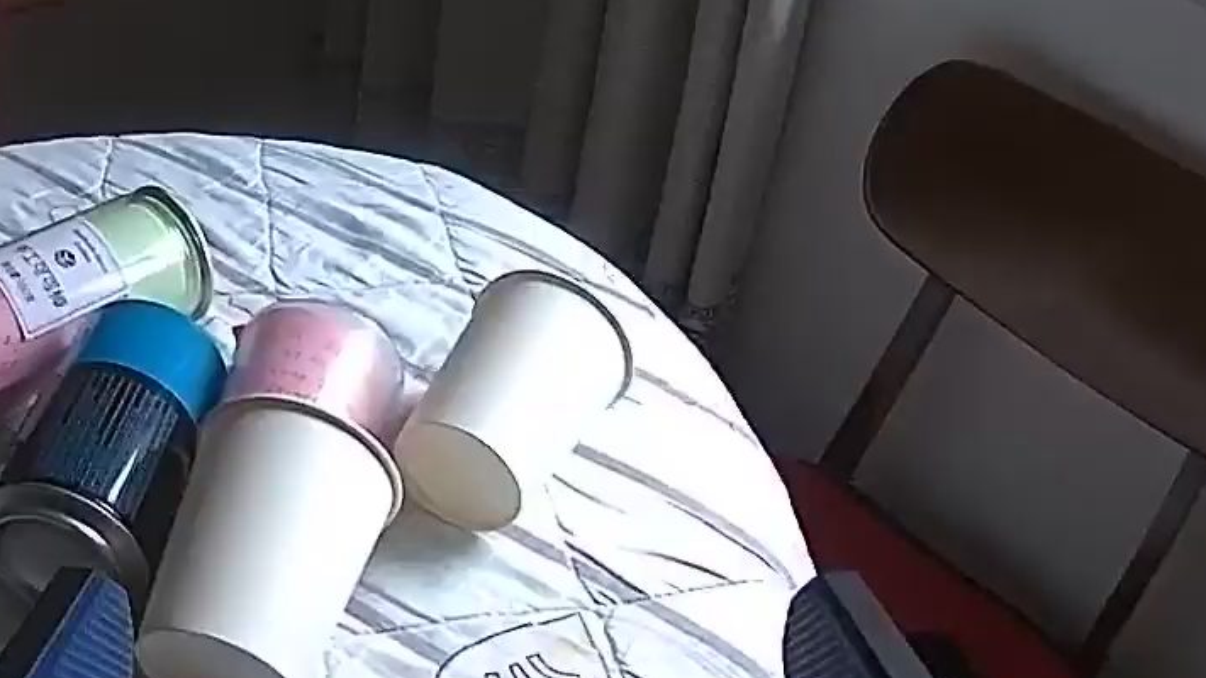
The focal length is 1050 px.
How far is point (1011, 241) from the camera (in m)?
0.718
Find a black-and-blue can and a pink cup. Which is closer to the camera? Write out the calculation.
Black-and-blue can: pixel (90, 490), depth ≈ 30.8 cm
Pink cup: pixel (335, 360), depth ≈ 37.9 cm
Depths: 30.8 < 37.9
Answer: black-and-blue can
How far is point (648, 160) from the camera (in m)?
1.028
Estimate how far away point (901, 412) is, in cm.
89.9
